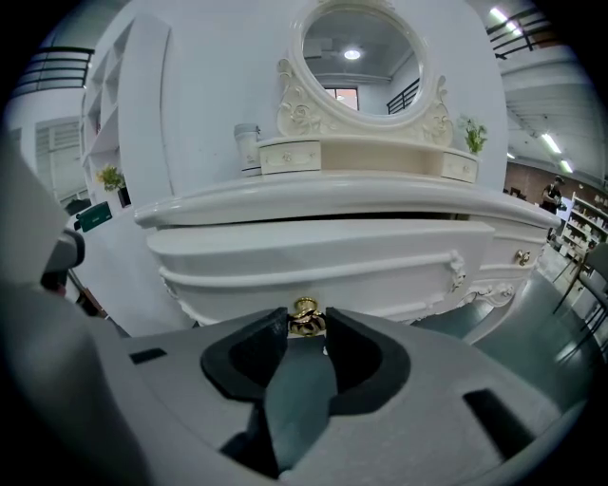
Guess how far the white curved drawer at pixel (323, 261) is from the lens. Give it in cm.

10.9

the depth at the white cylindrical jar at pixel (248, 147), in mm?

404

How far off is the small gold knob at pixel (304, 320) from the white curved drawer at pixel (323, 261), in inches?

1.9

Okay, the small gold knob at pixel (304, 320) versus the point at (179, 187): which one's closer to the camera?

small gold knob at pixel (304, 320)

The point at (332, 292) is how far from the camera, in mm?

116

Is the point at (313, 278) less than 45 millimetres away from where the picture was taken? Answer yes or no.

No.

